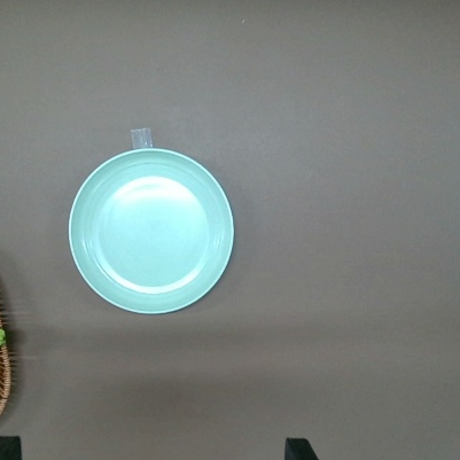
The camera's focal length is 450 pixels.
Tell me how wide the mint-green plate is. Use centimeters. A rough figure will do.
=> about 20 centimeters
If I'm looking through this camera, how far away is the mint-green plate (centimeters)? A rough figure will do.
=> about 55 centimeters
